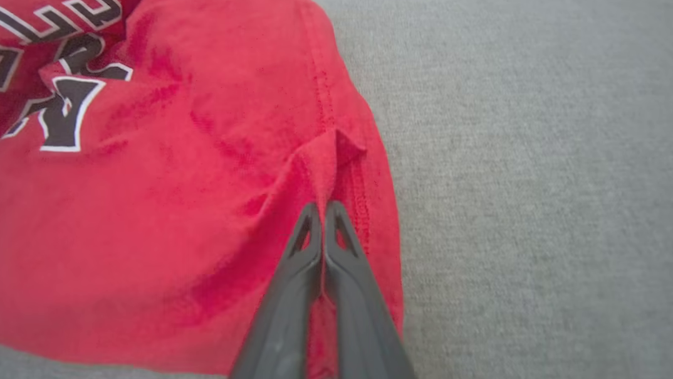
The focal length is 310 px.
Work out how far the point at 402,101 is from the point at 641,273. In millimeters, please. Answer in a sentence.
The segment joining the point at 402,101 and the point at 641,273 has a length of 112 mm.
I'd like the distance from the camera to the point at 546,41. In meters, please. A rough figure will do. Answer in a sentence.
Seen from the camera, the point at 546,41 lies at a depth of 0.16 m.
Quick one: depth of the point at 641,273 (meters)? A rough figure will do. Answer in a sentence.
The point at 641,273 sits 0.09 m from the camera.
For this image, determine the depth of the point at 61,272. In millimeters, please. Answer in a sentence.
Looking through the camera, the point at 61,272 is about 119 mm away.
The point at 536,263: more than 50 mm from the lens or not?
Yes.
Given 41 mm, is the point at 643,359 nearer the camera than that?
No.
